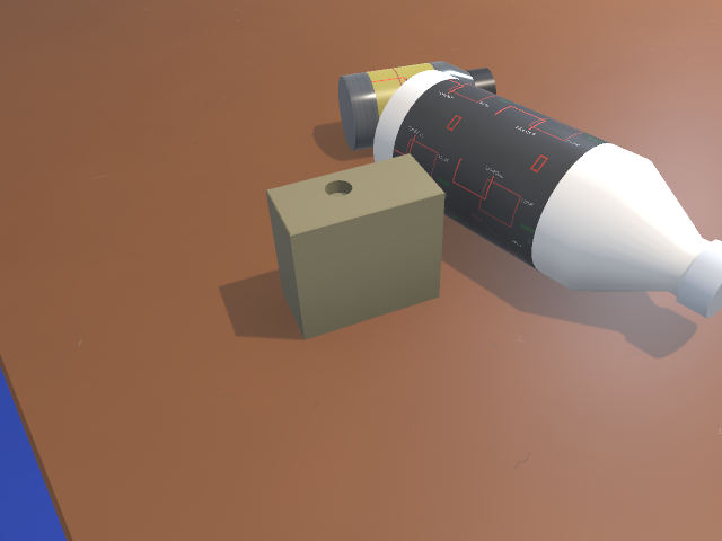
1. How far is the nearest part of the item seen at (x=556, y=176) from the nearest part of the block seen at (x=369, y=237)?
1.9cm
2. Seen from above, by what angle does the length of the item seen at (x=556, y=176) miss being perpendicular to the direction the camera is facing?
49 degrees
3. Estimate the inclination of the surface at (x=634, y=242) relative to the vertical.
30 degrees
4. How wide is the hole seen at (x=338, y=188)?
1.2cm
